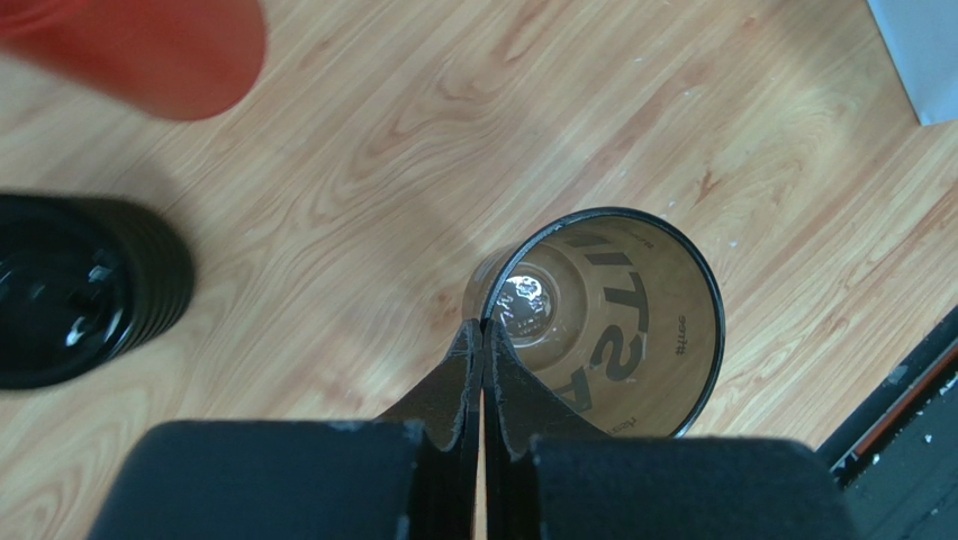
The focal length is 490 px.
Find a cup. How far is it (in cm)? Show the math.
Pixel: (95, 258)
Opposite edges: (97, 199), (97, 365)
Size in pixels = 365 − 199 = 166 px
Real size ≈ 7.8 cm
Distance from the camera = focal length × real size / size in pixels = 490 × 7.8 / 166 = 23.0 cm
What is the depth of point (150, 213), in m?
0.273
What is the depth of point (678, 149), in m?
0.327
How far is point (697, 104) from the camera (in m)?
0.326
